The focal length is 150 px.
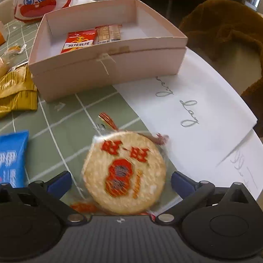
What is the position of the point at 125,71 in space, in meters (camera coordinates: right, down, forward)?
(-0.006, -0.077, 0.185)

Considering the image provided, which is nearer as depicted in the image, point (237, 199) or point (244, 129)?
point (237, 199)

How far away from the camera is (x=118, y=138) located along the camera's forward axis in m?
0.126

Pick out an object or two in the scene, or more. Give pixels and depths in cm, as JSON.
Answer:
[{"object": "red packet", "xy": [79, 41], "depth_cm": 23.4}, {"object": "pink box", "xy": [106, 65], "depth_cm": 16.7}, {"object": "round rice cracker", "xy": [125, 172], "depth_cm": 11.7}, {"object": "brown bar", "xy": [109, 33], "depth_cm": 22.9}]

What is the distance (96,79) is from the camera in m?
0.182

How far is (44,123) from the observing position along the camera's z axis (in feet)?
0.550

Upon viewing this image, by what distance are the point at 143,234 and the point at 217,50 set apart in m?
0.589

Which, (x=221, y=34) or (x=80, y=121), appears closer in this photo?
(x=80, y=121)

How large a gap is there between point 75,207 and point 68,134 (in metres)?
0.082

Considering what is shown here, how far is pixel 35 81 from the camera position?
14.8 centimetres

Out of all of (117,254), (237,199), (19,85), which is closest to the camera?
(117,254)

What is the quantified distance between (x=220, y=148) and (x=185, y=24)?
1.836ft

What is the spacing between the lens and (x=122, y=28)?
10.83 inches

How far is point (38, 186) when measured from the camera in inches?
2.95

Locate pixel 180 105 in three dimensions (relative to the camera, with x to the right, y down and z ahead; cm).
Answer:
(6.4, -3.4, 19.1)

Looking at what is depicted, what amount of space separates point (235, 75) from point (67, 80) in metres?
0.535

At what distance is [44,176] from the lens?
0.140m

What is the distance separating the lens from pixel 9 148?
0.440ft
